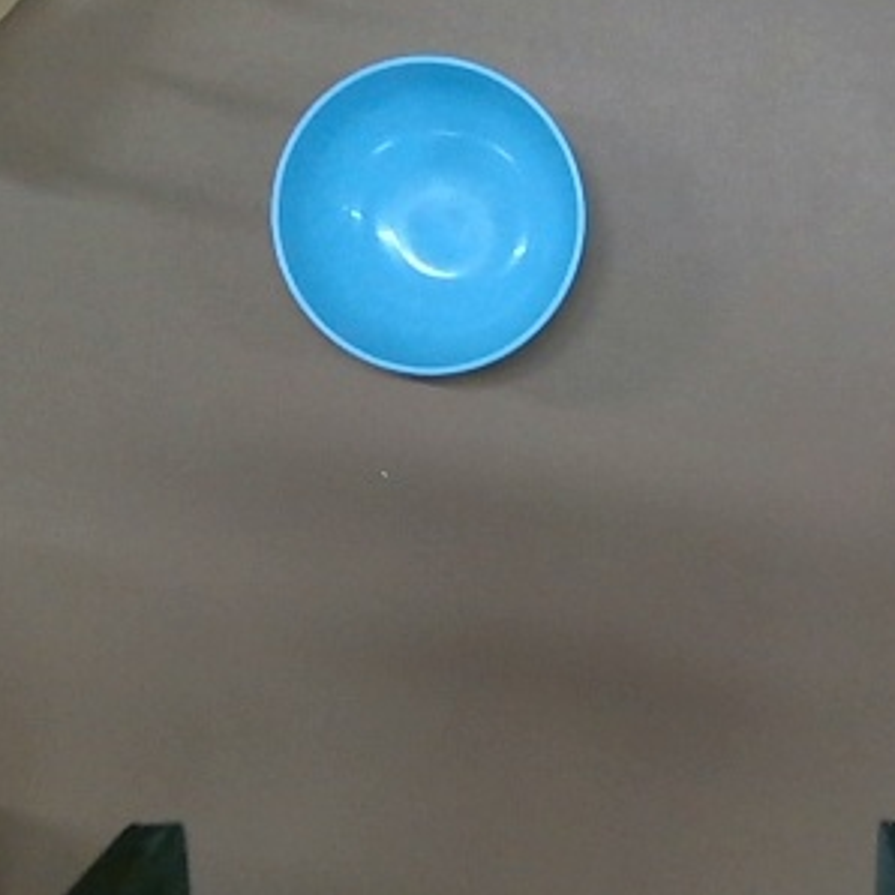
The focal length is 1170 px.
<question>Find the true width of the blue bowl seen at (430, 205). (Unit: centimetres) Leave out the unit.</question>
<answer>13.4</answer>
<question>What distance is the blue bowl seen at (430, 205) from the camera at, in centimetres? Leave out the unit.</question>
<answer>53.3</answer>
